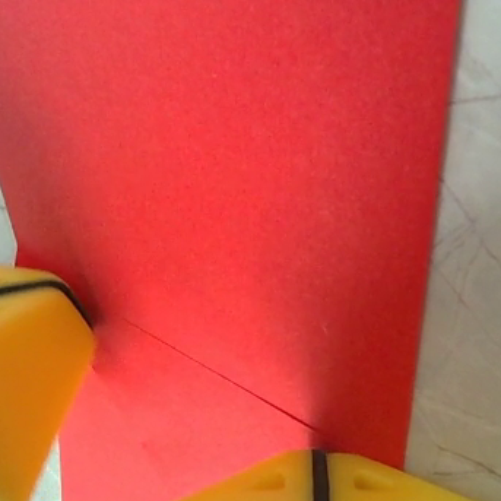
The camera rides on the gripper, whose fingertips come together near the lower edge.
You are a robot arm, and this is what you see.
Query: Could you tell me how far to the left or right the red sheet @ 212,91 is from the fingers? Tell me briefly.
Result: Approximately 1.4 centimeters to the left.
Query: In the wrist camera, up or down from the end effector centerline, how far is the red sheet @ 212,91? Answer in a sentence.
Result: Moving 6.0 centimeters up aligns it.
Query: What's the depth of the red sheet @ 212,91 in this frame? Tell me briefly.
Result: Estimated at 7.3 centimeters.
